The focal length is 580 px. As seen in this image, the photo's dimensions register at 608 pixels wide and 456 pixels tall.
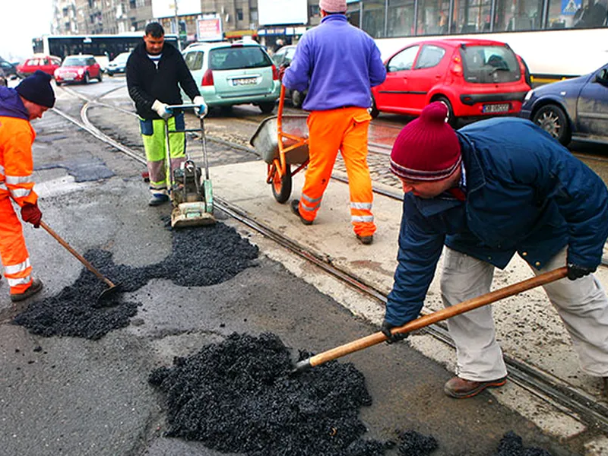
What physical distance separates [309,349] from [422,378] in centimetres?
65

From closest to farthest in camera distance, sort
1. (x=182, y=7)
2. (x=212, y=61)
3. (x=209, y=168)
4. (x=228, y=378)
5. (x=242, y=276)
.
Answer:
(x=228, y=378) < (x=242, y=276) < (x=209, y=168) < (x=212, y=61) < (x=182, y=7)

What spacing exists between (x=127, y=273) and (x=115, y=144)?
21.4 ft

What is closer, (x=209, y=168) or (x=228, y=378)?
(x=228, y=378)

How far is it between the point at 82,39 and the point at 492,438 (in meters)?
49.7

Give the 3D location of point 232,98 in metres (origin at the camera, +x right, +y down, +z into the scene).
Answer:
(-1.66, -2.99, 13.29)

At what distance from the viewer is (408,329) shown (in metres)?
2.66

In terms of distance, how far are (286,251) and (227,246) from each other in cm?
51

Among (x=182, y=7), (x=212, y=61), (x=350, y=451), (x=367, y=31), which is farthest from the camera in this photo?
(x=182, y=7)

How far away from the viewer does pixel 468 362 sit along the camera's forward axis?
113 inches

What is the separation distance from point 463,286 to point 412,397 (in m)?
0.61

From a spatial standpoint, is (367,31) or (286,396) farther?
(367,31)

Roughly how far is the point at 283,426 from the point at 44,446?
1.07 m

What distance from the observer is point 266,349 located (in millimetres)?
3195

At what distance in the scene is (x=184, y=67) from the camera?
619cm

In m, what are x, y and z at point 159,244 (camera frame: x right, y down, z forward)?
(-1.29, 0.15, 5.10)

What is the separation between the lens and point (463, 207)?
7.92 ft

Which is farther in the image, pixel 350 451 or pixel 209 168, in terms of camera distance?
pixel 209 168

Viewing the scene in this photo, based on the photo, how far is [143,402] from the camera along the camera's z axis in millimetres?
2839

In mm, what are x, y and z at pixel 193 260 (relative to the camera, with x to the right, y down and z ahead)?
(-897, 261, 4646)

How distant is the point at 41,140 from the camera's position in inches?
445

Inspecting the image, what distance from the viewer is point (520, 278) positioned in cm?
415

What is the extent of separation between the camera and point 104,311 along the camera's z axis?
381cm
